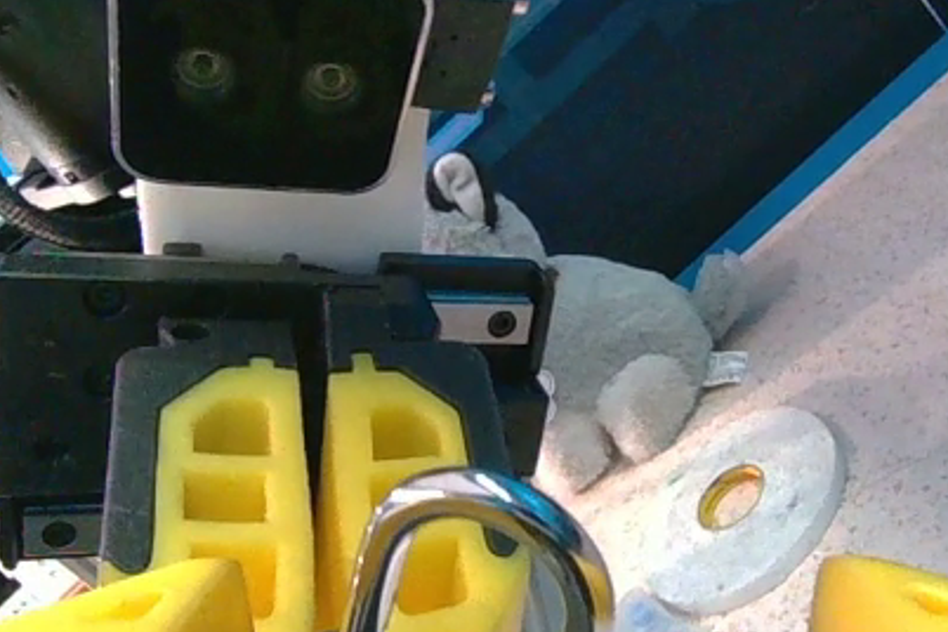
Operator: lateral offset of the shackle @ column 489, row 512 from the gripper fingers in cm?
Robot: left by 0.4 cm
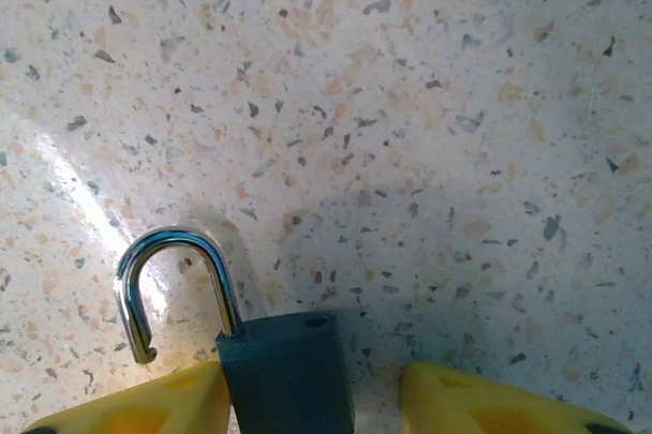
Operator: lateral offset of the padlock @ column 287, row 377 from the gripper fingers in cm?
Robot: left by 0.6 cm
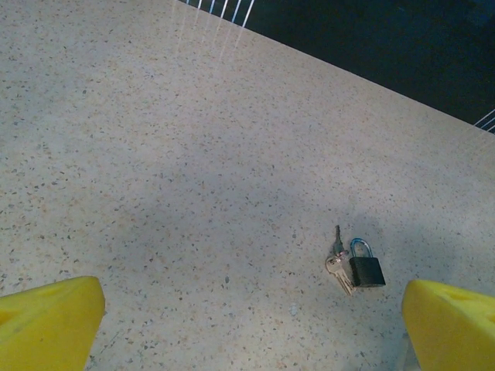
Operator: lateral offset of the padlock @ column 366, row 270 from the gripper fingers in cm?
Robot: right by 11.5 cm
